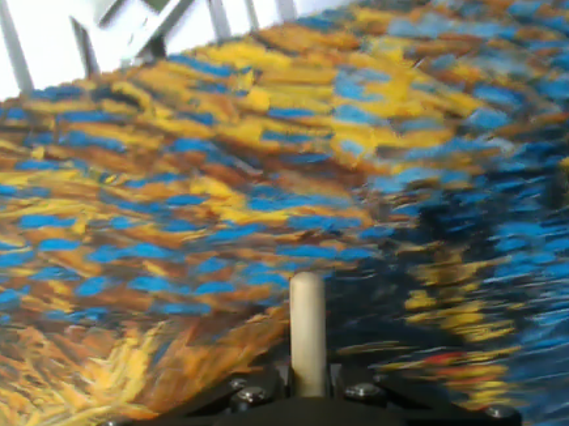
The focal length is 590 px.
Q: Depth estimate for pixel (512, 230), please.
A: about 362 millimetres
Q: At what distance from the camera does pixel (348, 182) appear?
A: about 361 millimetres
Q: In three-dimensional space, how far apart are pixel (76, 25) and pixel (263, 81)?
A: about 113 millimetres
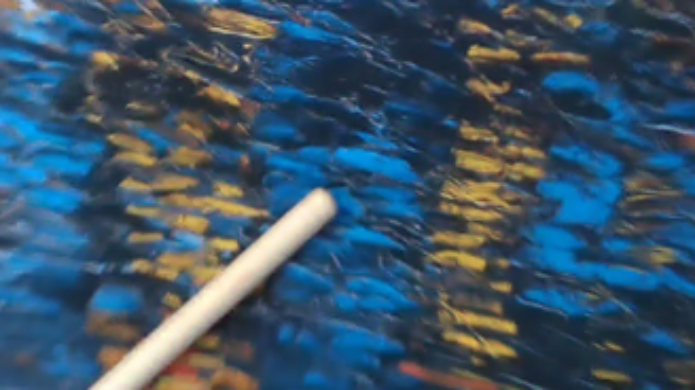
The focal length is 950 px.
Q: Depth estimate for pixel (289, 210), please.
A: about 435 millimetres
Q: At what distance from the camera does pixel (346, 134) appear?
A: about 442 millimetres
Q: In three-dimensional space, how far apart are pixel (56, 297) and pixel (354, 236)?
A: about 138 millimetres
